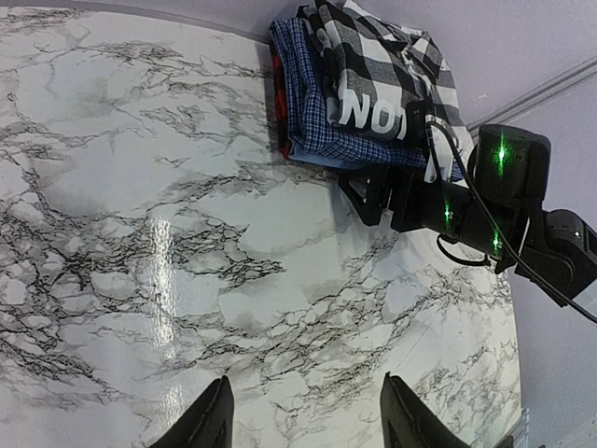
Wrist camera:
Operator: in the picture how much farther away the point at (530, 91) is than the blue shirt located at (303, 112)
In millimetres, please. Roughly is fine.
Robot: approximately 269mm
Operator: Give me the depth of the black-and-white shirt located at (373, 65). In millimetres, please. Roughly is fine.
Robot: approximately 308mm
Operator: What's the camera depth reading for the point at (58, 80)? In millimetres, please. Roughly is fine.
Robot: approximately 232mm
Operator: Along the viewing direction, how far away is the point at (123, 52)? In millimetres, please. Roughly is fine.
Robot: approximately 279mm
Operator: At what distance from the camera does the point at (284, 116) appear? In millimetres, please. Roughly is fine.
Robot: approximately 343mm
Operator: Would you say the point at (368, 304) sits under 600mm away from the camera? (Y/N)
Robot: Y
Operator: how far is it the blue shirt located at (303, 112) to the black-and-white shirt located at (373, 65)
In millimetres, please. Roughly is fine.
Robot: approximately 101mm
